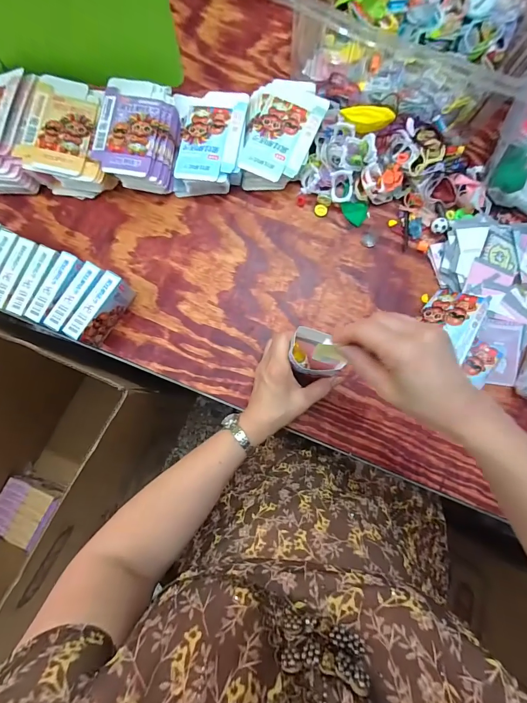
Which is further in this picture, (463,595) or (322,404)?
(463,595)

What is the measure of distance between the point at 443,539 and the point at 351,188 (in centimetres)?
50.7

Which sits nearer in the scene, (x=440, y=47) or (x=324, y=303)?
(x=324, y=303)

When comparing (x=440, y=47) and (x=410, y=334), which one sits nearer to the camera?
(x=410, y=334)

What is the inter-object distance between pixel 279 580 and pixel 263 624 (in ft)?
0.11

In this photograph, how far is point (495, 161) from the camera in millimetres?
498

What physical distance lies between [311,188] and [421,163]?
0.16 meters

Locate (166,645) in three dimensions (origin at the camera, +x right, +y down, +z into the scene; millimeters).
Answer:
(-57, 172, 205)

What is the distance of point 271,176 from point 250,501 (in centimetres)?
43.6

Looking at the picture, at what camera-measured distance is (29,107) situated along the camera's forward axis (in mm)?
485

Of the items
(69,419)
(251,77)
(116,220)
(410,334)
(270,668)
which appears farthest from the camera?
(69,419)

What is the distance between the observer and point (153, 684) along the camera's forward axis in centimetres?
18.8

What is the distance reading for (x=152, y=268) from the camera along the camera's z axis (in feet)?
1.65

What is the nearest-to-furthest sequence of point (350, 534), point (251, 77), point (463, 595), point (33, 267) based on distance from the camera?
point (350, 534) → point (33, 267) → point (251, 77) → point (463, 595)

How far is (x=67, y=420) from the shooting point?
41.01 inches

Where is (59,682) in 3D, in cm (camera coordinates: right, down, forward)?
(-11.9, 19.4, 20.5)

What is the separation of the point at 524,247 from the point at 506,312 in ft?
0.34

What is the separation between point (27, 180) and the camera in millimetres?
492

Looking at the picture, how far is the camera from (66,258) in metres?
0.43

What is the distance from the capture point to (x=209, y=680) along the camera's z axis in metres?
0.18

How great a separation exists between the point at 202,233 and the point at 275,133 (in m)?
0.18

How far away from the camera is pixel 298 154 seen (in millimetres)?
500

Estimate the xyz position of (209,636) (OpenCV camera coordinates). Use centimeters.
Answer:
(-3.2, 16.6, 20.4)
